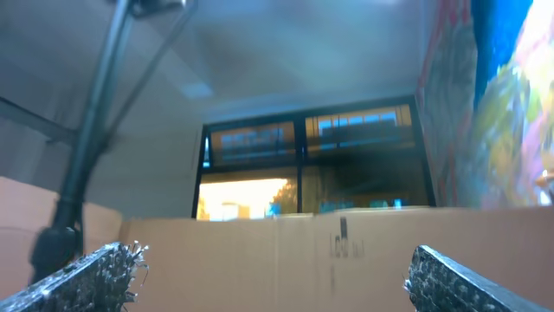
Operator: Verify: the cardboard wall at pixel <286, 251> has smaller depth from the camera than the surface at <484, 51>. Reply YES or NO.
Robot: YES.
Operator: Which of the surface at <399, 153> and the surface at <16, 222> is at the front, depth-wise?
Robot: The surface at <16, 222>.
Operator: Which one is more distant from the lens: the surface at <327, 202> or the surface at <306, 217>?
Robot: The surface at <327, 202>.
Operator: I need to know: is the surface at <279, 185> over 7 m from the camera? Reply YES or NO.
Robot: NO.
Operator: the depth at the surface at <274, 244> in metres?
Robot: 1.00 m.
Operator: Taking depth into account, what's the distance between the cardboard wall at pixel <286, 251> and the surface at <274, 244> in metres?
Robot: 0.05 m.
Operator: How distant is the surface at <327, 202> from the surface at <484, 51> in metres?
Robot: 1.93 m.
